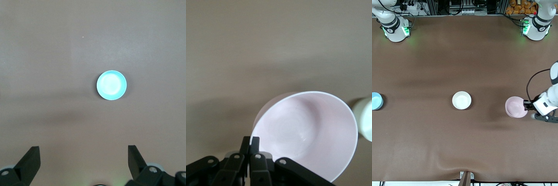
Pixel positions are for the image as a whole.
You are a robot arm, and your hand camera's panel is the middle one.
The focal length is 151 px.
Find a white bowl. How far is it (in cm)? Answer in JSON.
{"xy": [371, 124], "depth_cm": 37.2}
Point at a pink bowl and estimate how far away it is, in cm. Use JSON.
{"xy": [309, 135], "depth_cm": 19.4}
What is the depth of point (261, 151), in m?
0.144
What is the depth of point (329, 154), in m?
0.173
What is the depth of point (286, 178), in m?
0.102
